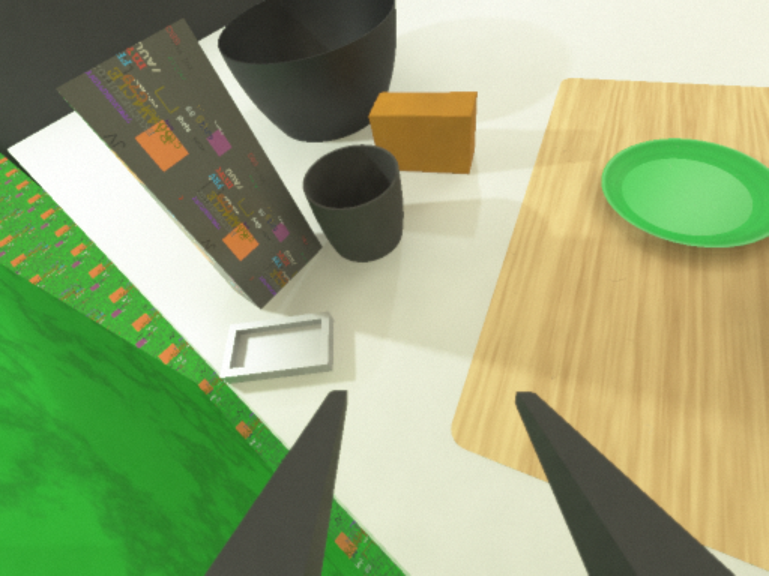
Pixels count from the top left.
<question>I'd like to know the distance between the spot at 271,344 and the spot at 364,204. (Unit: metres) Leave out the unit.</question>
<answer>0.13</answer>
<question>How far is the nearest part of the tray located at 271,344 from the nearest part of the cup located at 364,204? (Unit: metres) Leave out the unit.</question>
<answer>0.06</answer>
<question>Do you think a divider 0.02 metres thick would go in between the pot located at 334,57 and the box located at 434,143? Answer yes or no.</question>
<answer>Yes</answer>
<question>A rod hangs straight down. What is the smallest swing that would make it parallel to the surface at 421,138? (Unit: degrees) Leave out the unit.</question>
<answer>0</answer>
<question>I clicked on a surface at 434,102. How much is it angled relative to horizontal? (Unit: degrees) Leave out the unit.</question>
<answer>0</answer>
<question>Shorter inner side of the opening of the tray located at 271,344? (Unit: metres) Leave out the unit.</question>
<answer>0.03</answer>
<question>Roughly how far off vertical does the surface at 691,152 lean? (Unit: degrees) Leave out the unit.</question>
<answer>66</answer>
